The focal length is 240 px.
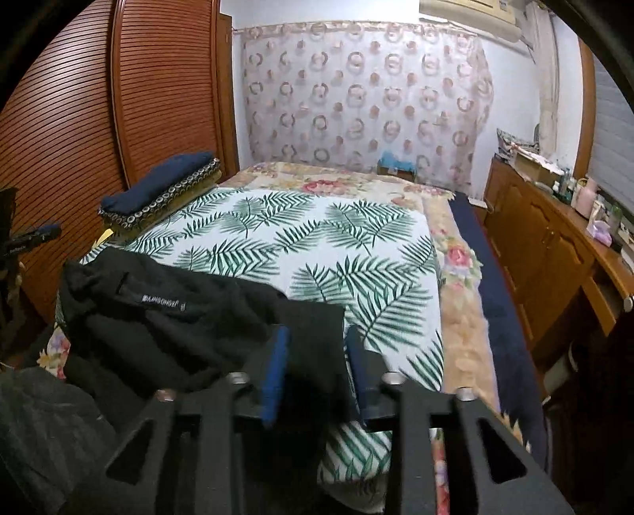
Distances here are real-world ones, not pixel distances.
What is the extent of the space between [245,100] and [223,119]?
931 millimetres

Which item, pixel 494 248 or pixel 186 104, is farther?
pixel 494 248

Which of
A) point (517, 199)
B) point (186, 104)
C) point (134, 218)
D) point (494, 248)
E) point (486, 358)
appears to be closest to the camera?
point (134, 218)

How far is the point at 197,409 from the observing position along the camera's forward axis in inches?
2.57

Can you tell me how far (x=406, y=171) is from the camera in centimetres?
176.5

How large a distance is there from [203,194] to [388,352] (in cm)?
57.4

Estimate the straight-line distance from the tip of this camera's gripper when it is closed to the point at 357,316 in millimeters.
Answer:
158

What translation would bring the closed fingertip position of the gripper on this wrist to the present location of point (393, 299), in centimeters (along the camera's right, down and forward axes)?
(9.5, -0.3, 17.3)

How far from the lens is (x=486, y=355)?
50.1 centimetres

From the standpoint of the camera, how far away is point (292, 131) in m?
1.995

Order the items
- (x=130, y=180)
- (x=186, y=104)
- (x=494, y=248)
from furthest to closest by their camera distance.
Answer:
(x=494, y=248) → (x=186, y=104) → (x=130, y=180)

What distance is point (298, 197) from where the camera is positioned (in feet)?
1.776

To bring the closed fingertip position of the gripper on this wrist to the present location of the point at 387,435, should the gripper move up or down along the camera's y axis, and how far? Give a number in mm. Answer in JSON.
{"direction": "down", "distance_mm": 100}

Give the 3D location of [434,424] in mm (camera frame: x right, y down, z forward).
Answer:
(39, 50, 66)

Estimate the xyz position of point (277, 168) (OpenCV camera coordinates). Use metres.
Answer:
(-0.244, -0.678, 1.541)

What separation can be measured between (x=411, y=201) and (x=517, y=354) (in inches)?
35.63

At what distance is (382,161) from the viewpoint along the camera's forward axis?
1852 mm

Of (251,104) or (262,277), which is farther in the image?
(251,104)

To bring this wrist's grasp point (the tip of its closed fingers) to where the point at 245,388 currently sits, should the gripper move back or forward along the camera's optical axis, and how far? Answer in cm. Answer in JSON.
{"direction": "back", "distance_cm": 5.4}

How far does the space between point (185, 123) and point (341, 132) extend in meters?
1.310

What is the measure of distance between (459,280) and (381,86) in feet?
5.611

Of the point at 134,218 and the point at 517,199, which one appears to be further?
the point at 517,199

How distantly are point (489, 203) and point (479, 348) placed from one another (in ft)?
5.526

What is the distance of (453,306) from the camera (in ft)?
2.052

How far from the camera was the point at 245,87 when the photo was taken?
1805 mm

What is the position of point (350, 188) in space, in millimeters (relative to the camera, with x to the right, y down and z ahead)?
(190, -452, 1306)

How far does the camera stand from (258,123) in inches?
79.78
